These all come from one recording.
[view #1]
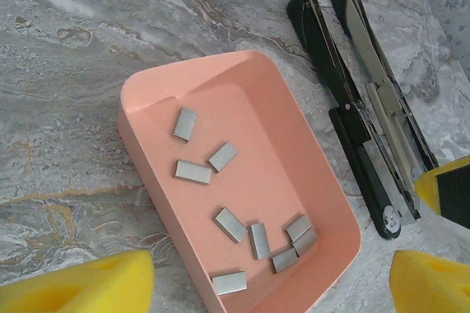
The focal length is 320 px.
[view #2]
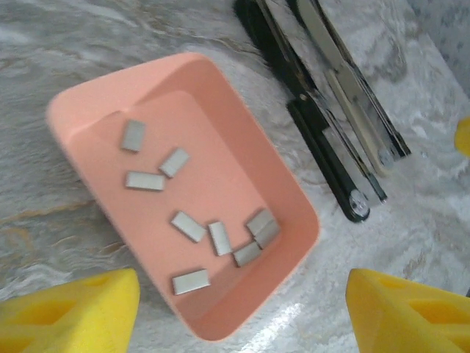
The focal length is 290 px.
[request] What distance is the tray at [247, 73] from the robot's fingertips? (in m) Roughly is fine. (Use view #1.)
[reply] 0.21m.
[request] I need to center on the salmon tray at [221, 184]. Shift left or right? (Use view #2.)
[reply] Left.
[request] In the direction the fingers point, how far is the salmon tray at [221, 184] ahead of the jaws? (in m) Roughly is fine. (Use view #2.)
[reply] 0.15m.
